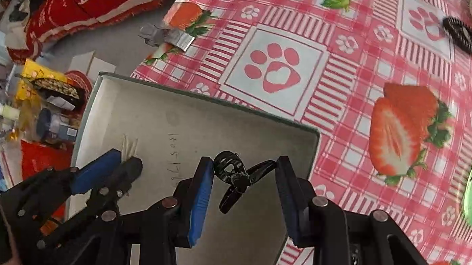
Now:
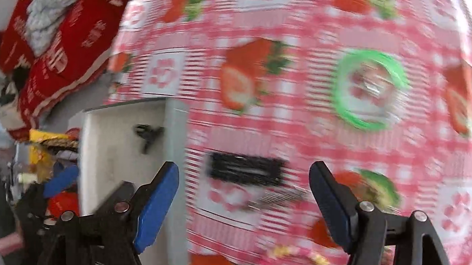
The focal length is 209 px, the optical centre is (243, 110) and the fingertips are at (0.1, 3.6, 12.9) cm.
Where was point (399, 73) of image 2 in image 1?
out of view
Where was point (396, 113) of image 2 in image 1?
out of view
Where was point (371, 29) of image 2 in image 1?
out of view
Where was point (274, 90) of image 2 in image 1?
[429, 166]
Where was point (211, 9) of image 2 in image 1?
[364, 10]
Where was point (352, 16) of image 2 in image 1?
out of view
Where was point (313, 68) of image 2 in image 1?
[462, 151]
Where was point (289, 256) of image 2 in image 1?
out of view
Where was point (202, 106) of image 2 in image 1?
[341, 153]
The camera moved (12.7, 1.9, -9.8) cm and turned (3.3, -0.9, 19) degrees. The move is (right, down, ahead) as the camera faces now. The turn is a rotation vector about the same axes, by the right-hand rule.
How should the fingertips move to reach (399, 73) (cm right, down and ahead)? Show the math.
In image 1: out of view, so can't triangulate
Estimated depth ≈ 16.3 cm
Right of the camera ≈ 15.6 cm
Down from the camera ≈ -3.8 cm
From the fingertips = (right, down, depth) − fingertips = (15.6, -3.8, 16.3) − (0.1, 3.6, 12.9) = (15.5, -7.4, 3.4) cm
Between the fingers? no
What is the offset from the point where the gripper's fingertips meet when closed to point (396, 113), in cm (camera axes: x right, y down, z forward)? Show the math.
In image 1: out of view, so can't triangulate
Estimated depth ≈ 15.8 cm
Right of the camera ≈ 14.4 cm
Down from the camera ≈ 0.3 cm
From the fingertips = (right, down, depth) − fingertips = (14.4, 0.3, 15.8) − (0.1, 3.6, 12.9) = (14.3, -3.3, 2.9) cm
Between the fingers? no
